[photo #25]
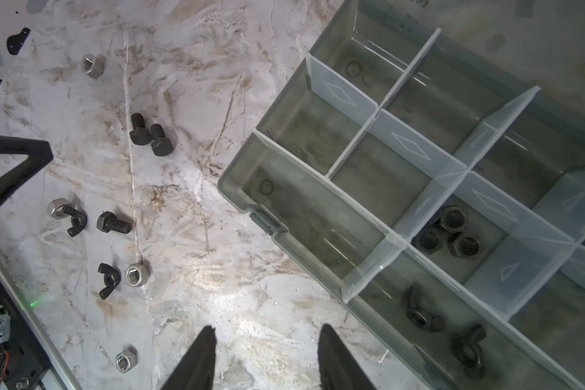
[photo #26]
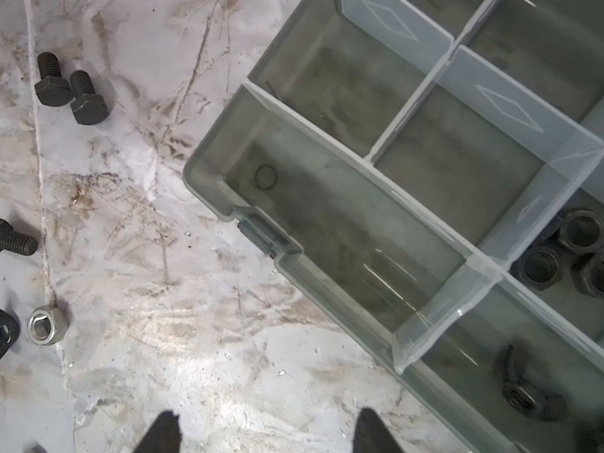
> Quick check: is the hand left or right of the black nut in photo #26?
Left
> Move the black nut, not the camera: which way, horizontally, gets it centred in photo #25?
Left
